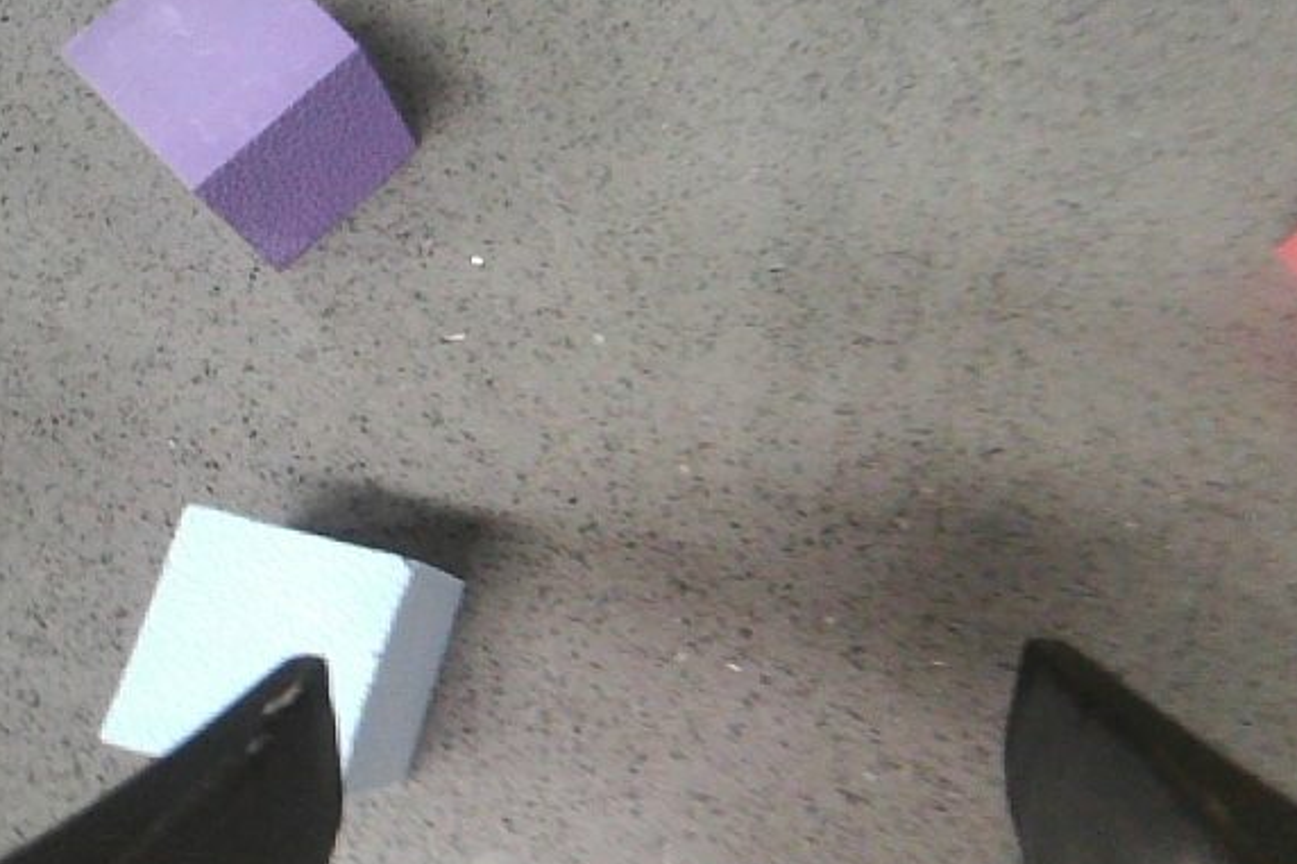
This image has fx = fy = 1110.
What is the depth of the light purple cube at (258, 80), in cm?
30.0
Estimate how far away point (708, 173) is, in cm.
36.0
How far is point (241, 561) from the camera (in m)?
0.271
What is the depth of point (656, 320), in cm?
34.9
